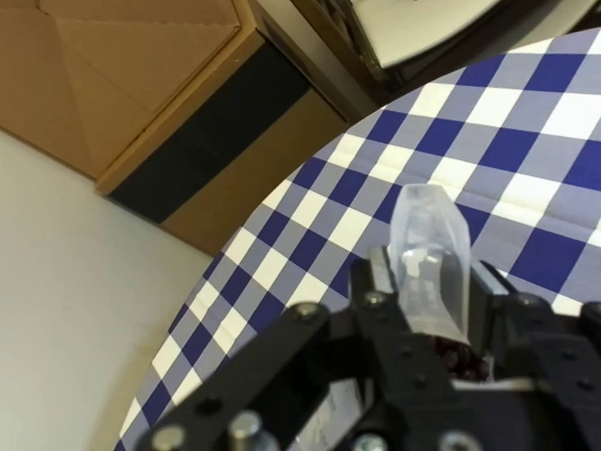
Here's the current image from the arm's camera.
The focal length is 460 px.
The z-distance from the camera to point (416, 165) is 0.484 m.
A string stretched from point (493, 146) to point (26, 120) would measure 1.041 m.
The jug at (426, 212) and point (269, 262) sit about 0.420 m from each other.
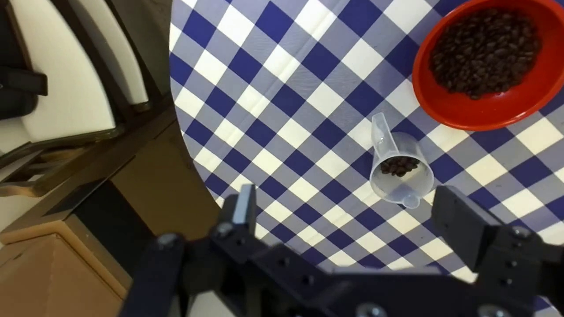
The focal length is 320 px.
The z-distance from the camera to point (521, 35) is 0.374 m.
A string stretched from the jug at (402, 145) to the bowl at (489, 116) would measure 0.110 m.
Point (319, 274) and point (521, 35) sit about 0.430 m from each other.
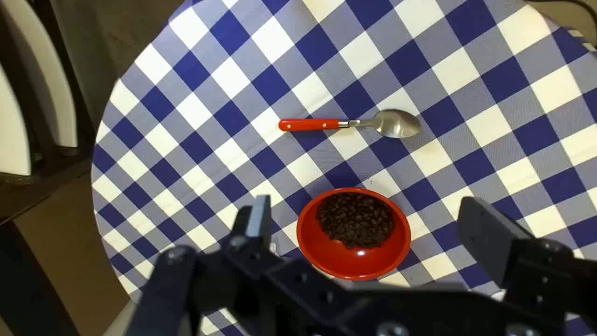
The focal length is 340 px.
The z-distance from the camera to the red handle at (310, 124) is 0.479 m.
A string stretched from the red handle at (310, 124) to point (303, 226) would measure 0.153 m.
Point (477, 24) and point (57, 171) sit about 1.049 m from each other.
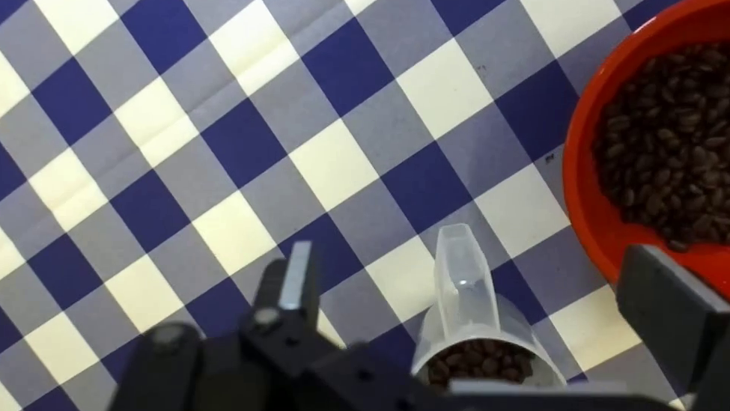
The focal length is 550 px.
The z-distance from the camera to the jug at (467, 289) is 0.266 m.
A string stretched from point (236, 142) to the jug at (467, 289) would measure 0.173 m.
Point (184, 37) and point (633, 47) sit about 0.250 m from each other.
